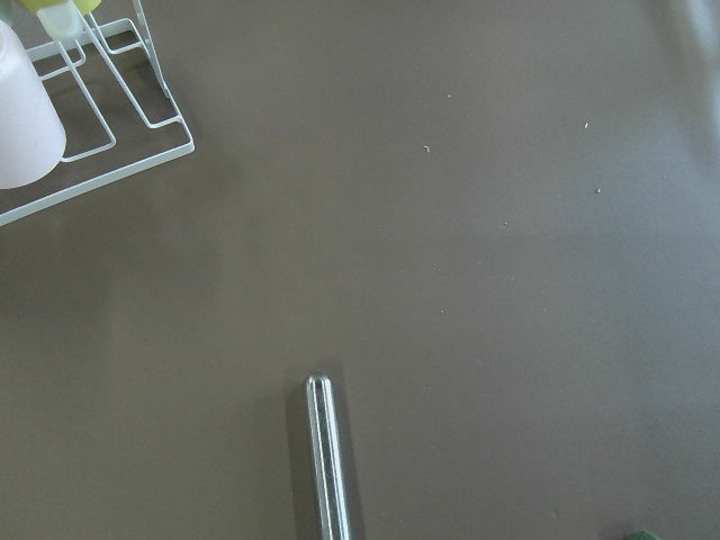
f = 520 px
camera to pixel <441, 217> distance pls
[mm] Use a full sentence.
From the lens, pixel <441, 217> is about 481 millimetres away.

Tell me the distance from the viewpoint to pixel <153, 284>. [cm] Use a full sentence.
The depth of pixel <153, 284> is 41.9 centimetres.

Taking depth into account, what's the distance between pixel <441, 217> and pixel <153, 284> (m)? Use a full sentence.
The actual distance between pixel <441, 217> and pixel <153, 284> is close to 0.255 metres.

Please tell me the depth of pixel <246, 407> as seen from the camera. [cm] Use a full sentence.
Seen from the camera, pixel <246, 407> lies at a depth of 40.8 centimetres.

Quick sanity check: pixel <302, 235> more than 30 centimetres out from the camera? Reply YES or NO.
YES

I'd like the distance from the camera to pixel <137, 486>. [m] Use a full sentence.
Pixel <137, 486> appears at a camera distance of 0.381 metres.

